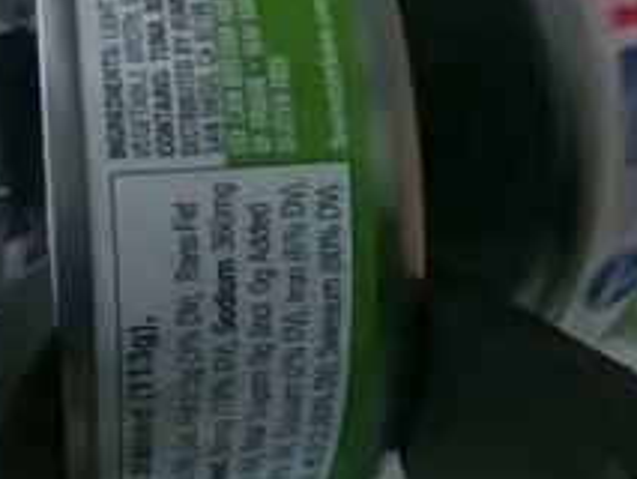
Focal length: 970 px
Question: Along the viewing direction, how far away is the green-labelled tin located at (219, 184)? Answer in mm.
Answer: about 84 mm

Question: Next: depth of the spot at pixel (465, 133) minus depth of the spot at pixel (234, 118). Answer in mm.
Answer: about 34 mm

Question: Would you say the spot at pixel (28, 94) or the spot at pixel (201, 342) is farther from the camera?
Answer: the spot at pixel (28, 94)

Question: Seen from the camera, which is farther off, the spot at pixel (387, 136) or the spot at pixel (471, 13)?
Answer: the spot at pixel (471, 13)

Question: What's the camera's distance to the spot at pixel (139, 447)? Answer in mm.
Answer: about 90 mm

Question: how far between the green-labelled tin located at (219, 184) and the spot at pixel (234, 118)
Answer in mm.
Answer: about 6 mm

